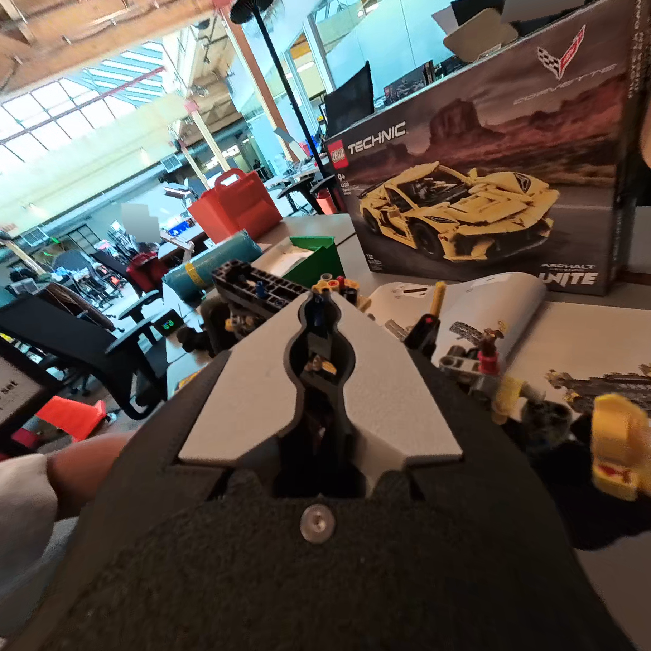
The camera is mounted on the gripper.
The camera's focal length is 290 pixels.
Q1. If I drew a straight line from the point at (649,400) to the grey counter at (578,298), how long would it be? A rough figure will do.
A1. Roughly 0.15 meters.

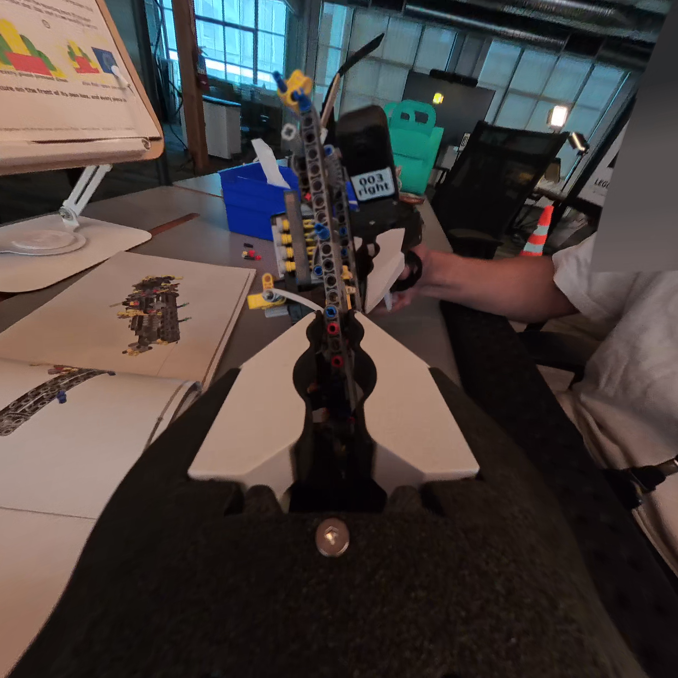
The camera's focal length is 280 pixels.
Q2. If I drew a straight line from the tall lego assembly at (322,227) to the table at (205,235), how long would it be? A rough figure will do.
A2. Roughly 0.46 meters.

